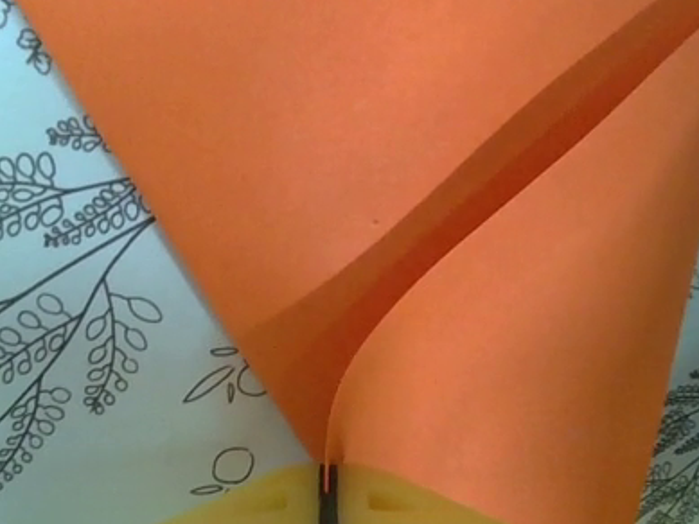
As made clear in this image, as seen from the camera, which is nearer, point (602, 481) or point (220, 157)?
point (220, 157)

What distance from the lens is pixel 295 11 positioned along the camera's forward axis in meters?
0.085

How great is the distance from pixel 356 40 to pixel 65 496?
71mm

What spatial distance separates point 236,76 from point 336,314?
1.31 inches

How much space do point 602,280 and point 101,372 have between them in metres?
0.071

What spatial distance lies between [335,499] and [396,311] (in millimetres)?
26

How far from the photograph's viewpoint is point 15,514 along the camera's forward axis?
0.090 metres

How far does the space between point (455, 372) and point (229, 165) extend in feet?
0.137

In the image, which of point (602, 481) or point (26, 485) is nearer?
point (26, 485)

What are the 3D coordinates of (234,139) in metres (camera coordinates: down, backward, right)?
(-0.015, -0.086, -0.014)

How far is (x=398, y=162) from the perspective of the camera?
92 millimetres

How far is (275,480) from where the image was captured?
0.280ft

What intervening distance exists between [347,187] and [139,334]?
33 mm

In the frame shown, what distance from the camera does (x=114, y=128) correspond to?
0.083m

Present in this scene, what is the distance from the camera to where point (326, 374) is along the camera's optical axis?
0.311 ft

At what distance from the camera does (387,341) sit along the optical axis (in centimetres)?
9.4

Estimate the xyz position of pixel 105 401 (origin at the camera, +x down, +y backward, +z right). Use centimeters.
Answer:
(1.8, -9.1, -3.2)

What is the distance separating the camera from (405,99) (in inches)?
3.58

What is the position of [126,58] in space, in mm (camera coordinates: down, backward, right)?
(-24, -81, -26)

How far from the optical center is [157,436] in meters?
0.094
